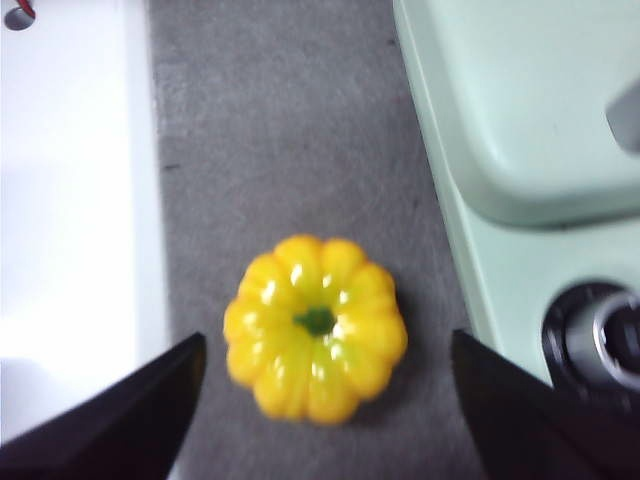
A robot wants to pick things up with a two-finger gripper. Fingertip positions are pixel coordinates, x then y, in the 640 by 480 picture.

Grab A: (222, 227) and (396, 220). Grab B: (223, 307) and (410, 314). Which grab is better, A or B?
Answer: B

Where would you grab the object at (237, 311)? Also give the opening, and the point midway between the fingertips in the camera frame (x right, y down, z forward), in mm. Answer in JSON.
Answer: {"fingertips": [[220, 353], [407, 310]], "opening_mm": 90, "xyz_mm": [-6, 44, 212]}

